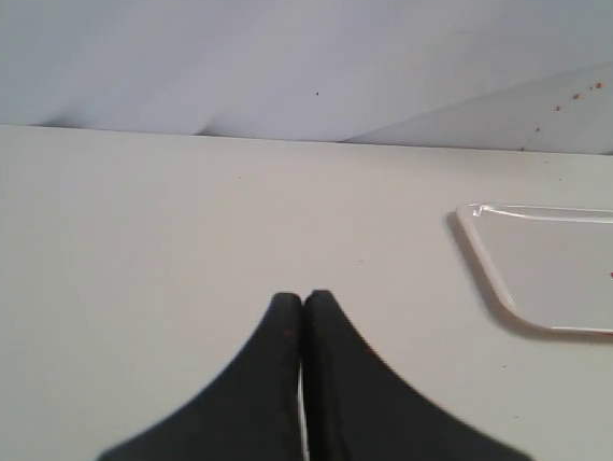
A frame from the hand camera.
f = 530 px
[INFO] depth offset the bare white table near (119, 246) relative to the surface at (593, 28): -164 millimetres
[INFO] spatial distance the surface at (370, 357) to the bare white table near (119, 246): 419 millimetres
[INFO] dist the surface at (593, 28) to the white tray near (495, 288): 393 millimetres
